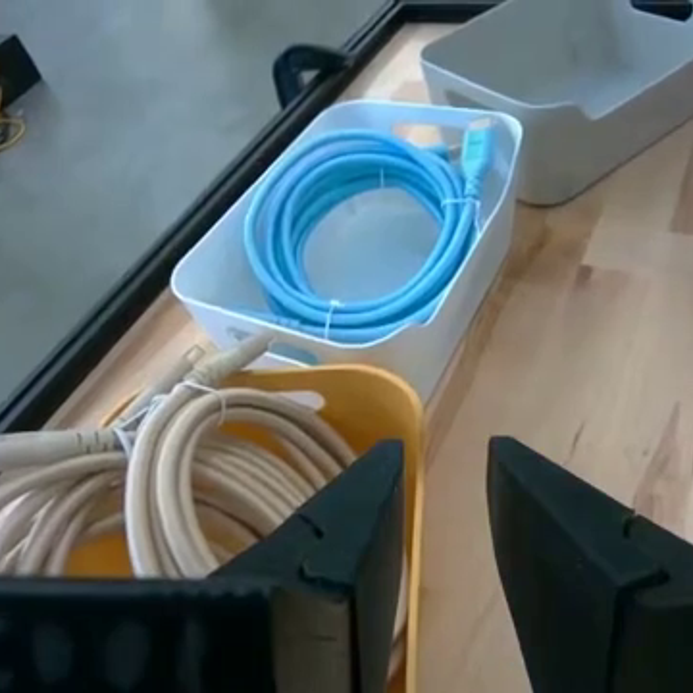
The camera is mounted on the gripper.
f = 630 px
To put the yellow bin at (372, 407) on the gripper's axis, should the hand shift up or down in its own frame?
Down.
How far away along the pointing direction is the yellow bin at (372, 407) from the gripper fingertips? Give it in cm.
Approx. 15.5 cm.
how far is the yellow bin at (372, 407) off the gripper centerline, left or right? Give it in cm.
1.4 cm left.
